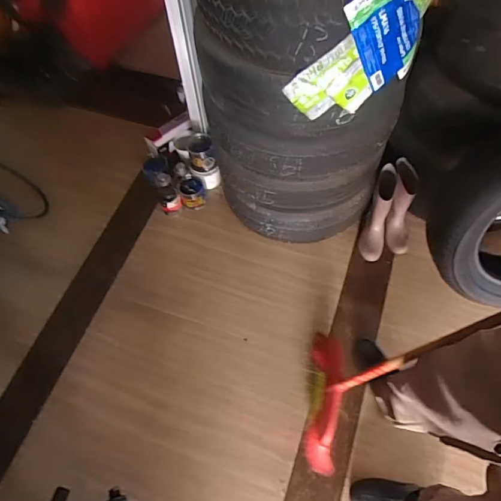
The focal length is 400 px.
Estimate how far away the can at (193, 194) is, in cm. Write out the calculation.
Endpoints: (192, 176), (192, 209)
Physical span ≈ 12.9 cm
Span in the image = 209 - 176 = 33 px
Depth = focal length * physical span / span in the image = 400 * 12.9 / 33 = 156.4 cm
